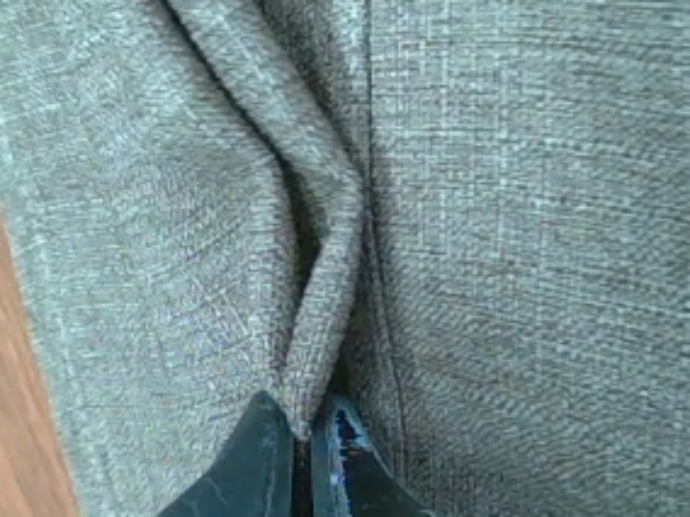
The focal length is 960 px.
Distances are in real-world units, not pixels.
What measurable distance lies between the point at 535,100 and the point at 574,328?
0.029 metres

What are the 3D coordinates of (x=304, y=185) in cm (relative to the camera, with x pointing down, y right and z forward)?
(-1.0, -0.6, 13.6)

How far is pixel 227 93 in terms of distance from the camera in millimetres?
138

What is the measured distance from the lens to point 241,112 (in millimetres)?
138

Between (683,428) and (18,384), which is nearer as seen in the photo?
(683,428)

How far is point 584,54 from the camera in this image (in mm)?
115

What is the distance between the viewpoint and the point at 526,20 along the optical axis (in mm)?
118

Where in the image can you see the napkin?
[586,115]

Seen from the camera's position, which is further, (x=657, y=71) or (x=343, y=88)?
(x=343, y=88)

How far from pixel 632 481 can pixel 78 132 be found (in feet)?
0.315

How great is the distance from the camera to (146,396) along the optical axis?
0.518 ft

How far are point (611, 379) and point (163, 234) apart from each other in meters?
0.069

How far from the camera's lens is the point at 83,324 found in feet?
0.529

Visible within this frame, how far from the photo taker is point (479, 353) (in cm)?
12.9

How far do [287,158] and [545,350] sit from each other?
0.044 m

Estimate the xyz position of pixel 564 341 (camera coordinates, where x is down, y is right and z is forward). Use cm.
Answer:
(1.1, 2.8, 12.2)

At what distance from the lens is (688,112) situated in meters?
0.108
